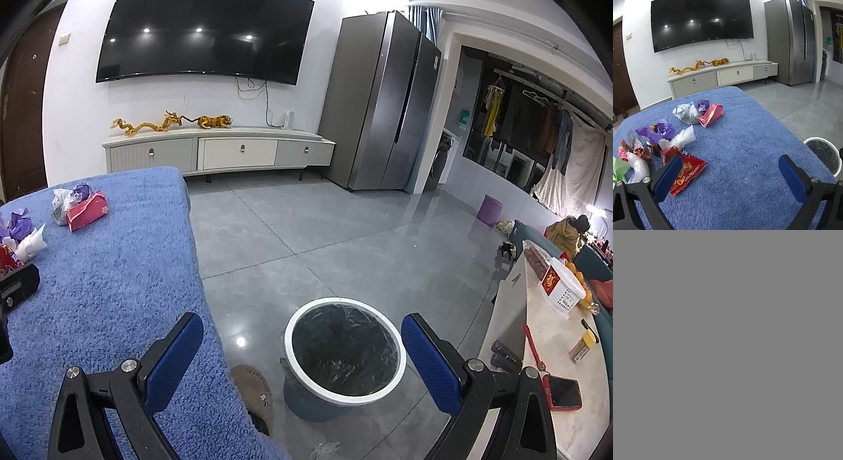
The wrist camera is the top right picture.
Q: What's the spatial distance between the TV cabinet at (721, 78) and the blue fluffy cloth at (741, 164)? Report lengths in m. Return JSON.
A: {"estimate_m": 1.482}
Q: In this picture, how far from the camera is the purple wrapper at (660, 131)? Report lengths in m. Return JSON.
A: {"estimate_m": 0.212}
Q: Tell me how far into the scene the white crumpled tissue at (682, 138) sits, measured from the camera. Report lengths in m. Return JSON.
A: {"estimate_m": 0.221}
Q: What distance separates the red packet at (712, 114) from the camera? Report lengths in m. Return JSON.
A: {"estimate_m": 0.289}
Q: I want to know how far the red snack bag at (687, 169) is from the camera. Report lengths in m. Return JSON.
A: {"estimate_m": 0.174}
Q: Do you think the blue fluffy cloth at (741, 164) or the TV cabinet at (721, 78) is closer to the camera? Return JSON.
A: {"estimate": "blue fluffy cloth"}
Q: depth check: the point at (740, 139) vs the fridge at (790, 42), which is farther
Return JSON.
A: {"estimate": "fridge at (790, 42)"}
